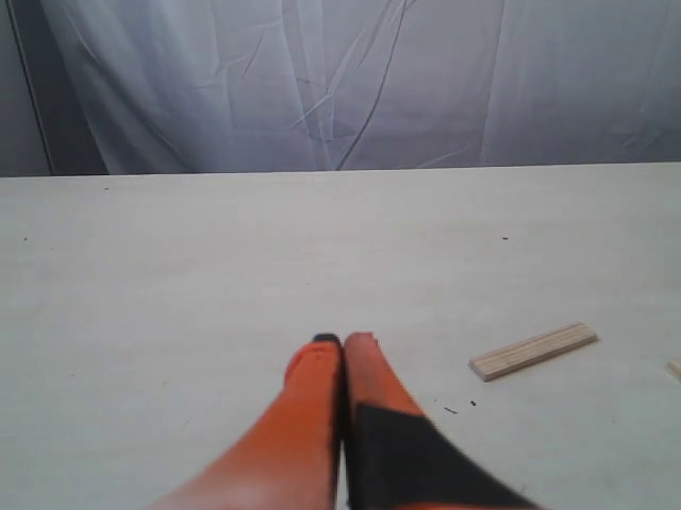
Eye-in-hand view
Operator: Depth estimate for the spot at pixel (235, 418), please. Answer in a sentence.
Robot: By my estimate, the spot at pixel (235, 418) is 34.0 cm from the camera.
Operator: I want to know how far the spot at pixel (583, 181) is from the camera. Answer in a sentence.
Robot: The camera is separated from the spot at pixel (583, 181) by 69.5 cm.
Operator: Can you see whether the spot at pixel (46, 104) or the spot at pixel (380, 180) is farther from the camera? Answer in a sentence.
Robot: Measured from the camera, the farther of the spot at pixel (46, 104) and the spot at pixel (380, 180) is the spot at pixel (46, 104).
